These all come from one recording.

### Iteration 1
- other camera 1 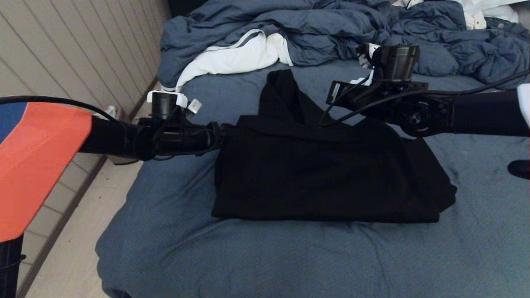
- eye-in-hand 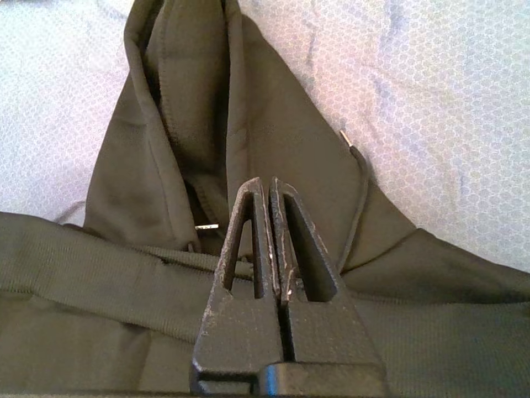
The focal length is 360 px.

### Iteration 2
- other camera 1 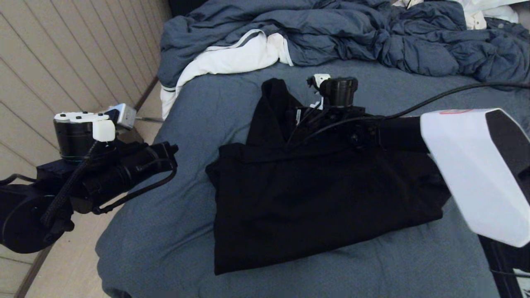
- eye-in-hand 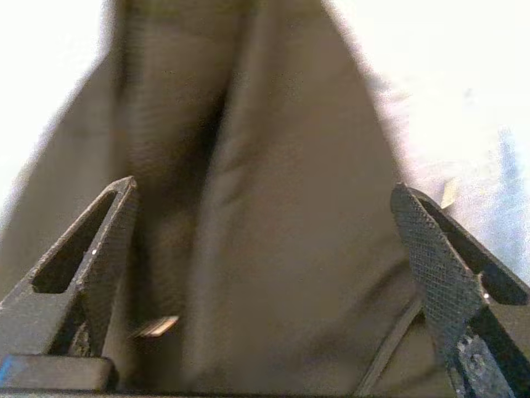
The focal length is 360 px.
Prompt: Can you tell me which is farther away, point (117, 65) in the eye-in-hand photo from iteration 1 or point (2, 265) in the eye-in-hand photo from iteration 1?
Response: Point (117, 65) in the eye-in-hand photo from iteration 1.

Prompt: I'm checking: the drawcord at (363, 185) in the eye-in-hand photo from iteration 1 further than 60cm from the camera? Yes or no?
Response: No.

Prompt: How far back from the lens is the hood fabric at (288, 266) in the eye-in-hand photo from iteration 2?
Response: 17.7cm.

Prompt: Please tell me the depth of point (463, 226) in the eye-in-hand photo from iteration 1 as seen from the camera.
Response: 26.1cm.

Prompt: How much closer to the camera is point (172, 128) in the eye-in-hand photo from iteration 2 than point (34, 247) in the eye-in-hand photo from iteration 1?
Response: 7.3cm.

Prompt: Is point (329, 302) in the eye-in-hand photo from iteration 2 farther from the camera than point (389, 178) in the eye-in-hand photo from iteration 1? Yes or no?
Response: No.

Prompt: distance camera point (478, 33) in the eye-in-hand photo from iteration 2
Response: 22.8cm.

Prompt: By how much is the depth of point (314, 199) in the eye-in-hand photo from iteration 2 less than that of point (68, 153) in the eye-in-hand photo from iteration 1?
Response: 15.1cm.

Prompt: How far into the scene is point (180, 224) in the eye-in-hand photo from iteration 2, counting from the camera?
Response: 18.4cm.

